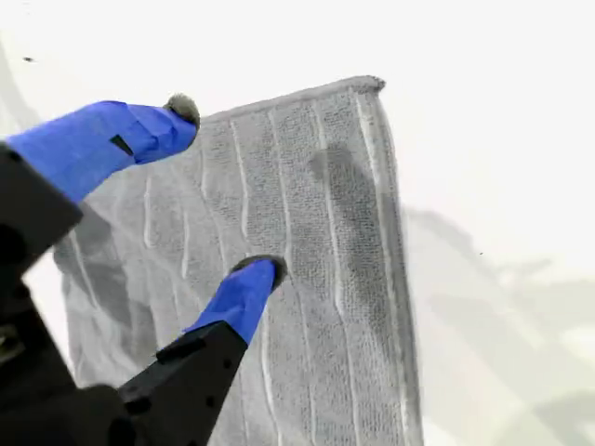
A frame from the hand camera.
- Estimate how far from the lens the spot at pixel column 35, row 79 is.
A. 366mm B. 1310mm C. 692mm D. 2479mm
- A. 366mm
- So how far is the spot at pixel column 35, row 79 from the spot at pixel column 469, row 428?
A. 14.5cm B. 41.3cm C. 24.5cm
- B. 41.3cm
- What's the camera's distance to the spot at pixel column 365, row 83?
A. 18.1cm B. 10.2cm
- A. 18.1cm
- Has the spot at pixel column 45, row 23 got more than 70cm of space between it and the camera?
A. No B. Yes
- A. No
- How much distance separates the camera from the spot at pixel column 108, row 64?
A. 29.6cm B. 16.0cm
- A. 29.6cm
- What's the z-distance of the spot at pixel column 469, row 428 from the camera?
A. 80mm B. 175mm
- B. 175mm
